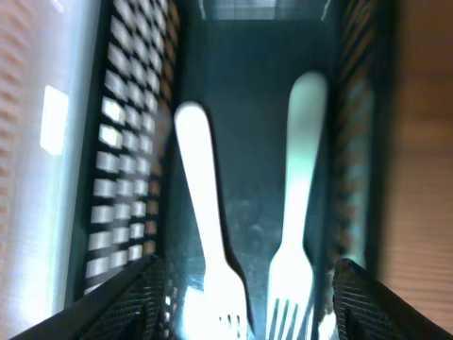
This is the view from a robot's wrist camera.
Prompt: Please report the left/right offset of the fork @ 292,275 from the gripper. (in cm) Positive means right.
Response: +2.7

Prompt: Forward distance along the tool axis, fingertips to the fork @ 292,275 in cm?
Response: 7.1

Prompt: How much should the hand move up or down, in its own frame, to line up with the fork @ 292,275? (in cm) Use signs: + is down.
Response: +6.5

